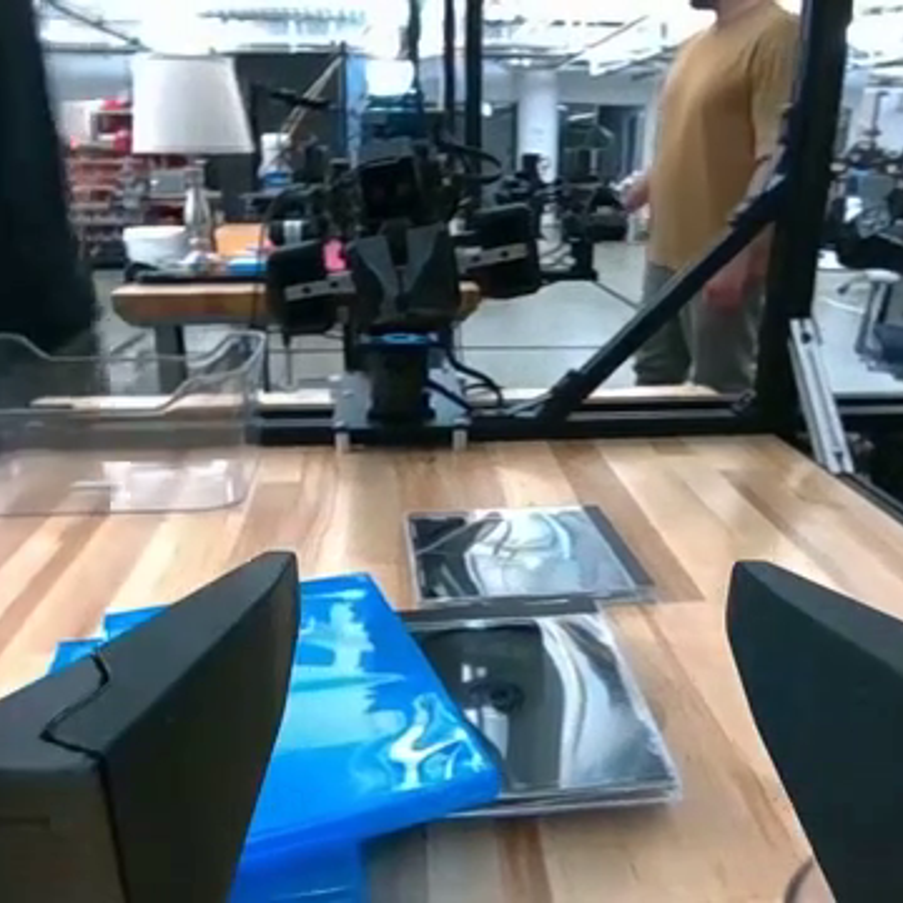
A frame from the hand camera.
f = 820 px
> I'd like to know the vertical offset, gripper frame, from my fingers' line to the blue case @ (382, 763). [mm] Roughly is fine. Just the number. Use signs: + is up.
-148
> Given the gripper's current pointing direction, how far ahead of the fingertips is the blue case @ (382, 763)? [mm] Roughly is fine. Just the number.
141
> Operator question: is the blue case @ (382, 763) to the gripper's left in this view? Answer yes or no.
Yes.
